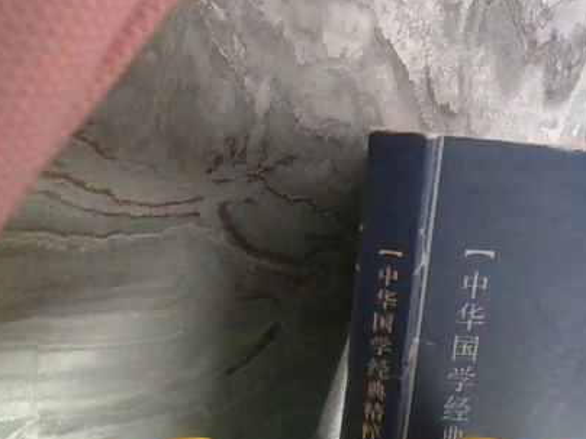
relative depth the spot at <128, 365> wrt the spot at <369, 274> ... 3 cm
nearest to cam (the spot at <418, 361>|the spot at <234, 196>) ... The spot at <418, 361>
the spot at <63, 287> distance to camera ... 11 cm
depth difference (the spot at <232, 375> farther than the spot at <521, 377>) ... 6 cm
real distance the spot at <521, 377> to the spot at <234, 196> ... 8 cm
